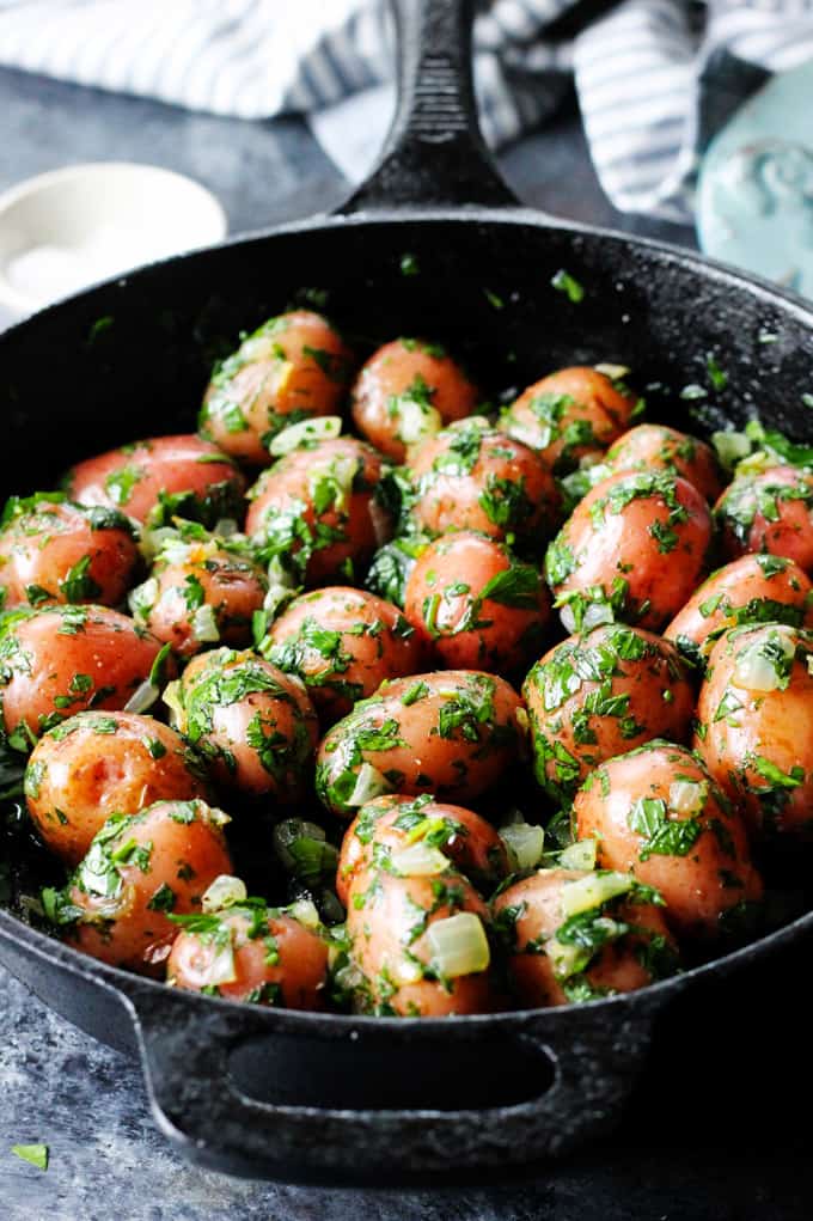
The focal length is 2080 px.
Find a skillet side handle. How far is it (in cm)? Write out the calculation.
Position in the image: (385, 1131)
Endpoints: (151, 1096), (630, 1088)
Span in pixels = √((630 − 151)² + (1096 − 1088)²) = 479 px
True span ≈ 11.1 cm
Depth = focal length × true span ÷ span in pixels = 2080 × 11.1 ÷ 479 = 48.2 cm
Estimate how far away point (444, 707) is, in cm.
59.4
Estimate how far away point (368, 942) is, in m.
0.53
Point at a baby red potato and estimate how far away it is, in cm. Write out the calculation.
Position in the image: (421, 742)
Endpoints: (316, 773), (524, 709)
Span in pixels = √((524 − 316)² + (773 − 709)²) = 218 px
True span ≈ 6.2 cm
Depth = focal length × true span ÷ span in pixels = 2080 × 6.2 ÷ 218 = 59.2 cm
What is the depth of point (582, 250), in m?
0.75
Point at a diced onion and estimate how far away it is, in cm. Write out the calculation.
Position in the image: (593, 891)
Endpoints: (562, 903), (634, 878)
Span in pixels = √((634 − 562)² + (903 − 878)²) = 76 px
True span ≈ 2.0 cm
Depth = focal length × true span ÷ span in pixels = 2080 × 2.0 ÷ 76 = 54.7 cm
